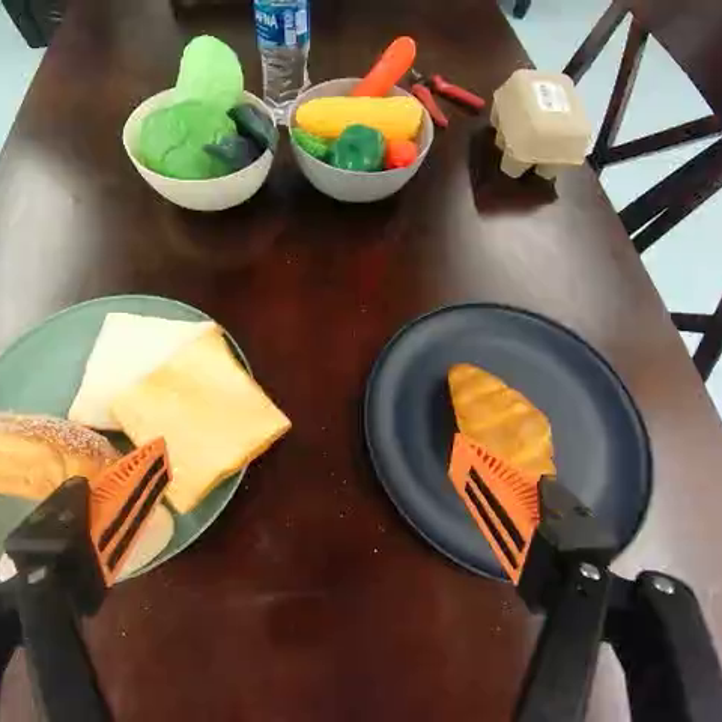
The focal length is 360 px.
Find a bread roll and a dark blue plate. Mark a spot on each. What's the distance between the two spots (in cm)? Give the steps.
Bread roll: at (20, 455), depth ≈ 25.9 cm
Dark blue plate: at (602, 447), depth ≈ 32.8 cm
Gap in the image plane ≈ 48.3 cm
Depth gap = 32.8 − 25.9 = 6.9 cm
Straight-line distance = √(gap in the image plane² + depth gap²) = √(48.3² + 6.9²) = 48.8 cm
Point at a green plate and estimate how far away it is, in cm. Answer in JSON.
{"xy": [36, 375], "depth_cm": 33.8}
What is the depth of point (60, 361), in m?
0.345
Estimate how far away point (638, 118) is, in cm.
172.5
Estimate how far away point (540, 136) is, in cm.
41.6
